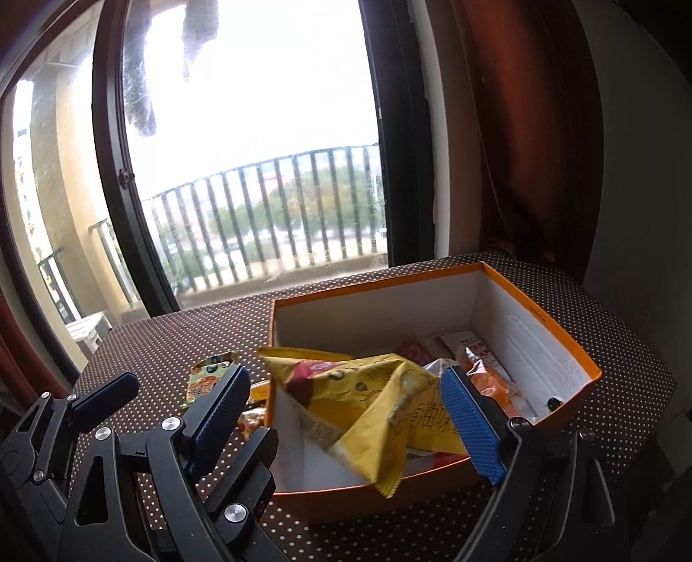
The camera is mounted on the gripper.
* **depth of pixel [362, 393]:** 0.173 m
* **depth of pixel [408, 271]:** 0.567 m
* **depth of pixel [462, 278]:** 0.330 m
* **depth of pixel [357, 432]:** 0.145 m
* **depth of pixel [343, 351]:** 0.357 m
